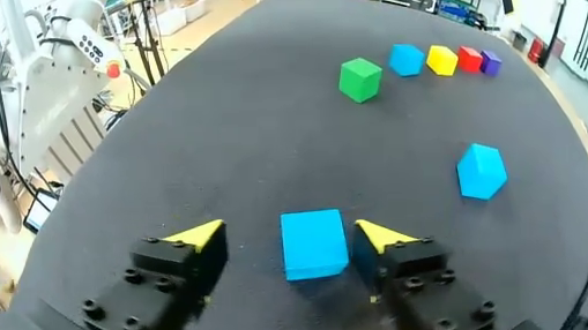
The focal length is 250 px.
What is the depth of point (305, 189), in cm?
16.3
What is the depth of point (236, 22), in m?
0.400
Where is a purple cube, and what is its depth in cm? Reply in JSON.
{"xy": [490, 61], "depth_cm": 28.6}
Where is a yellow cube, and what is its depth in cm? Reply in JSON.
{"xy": [441, 59], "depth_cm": 27.0}
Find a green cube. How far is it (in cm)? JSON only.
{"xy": [358, 75], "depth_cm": 21.5}
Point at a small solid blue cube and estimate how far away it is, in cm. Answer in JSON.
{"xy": [312, 234], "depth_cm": 11.0}
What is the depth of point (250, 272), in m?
0.122
